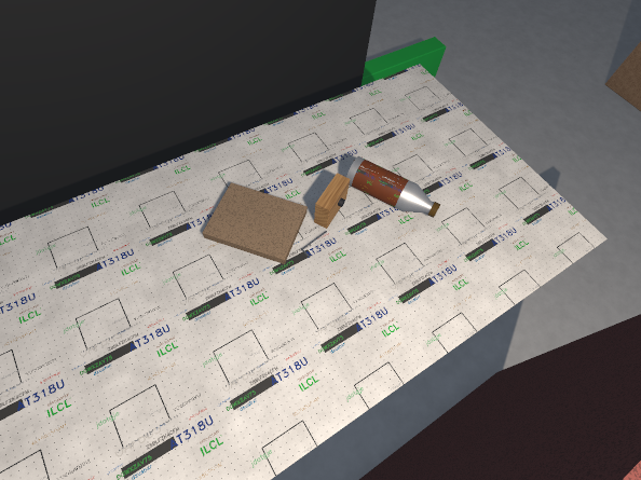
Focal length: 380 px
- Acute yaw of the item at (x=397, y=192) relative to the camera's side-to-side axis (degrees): 30
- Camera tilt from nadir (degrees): 30
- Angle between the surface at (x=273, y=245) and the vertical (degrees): 90
